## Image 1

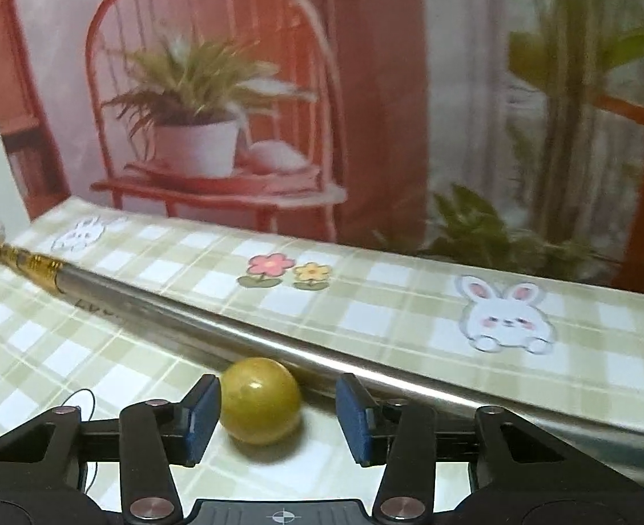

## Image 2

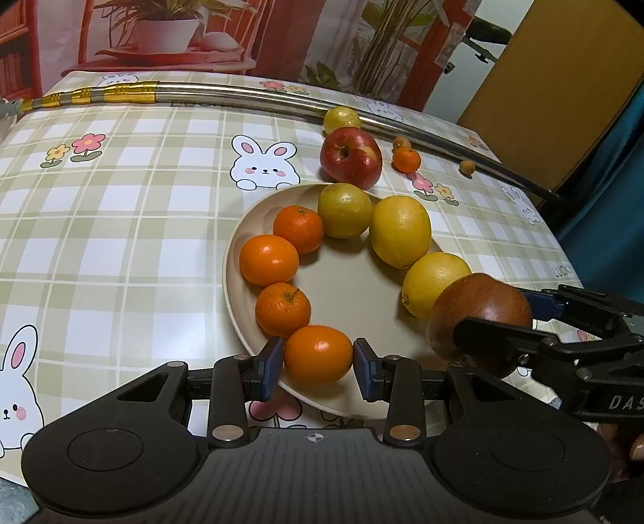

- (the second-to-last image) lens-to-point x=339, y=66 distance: 48.6 centimetres.
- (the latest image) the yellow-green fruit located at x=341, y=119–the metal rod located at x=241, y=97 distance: 12.6 centimetres.
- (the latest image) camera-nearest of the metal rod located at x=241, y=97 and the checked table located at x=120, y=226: The checked table.
